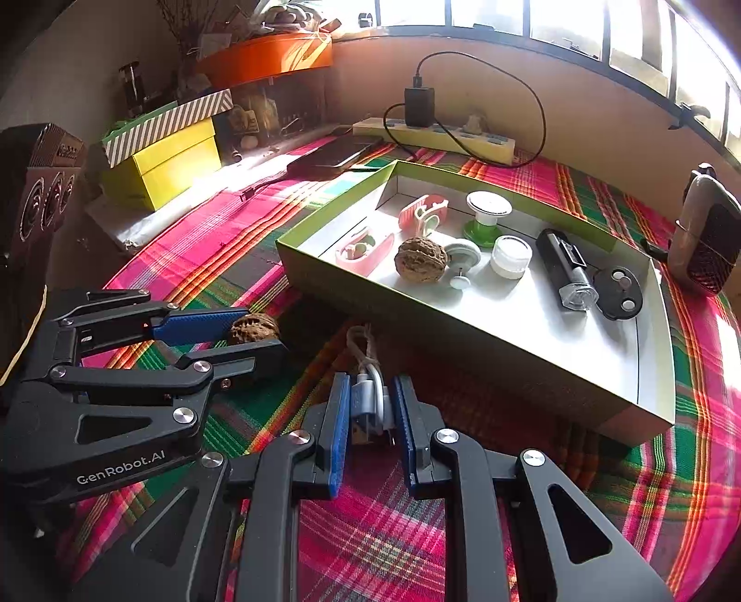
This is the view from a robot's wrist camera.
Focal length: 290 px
**Question:** Should the camera swing left or right to bring the white tealight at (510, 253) toward the centre of the view?
**Answer:** right

**Question:** From the camera's own point of view, is the white tealight toward its right or left?
**Answer:** right

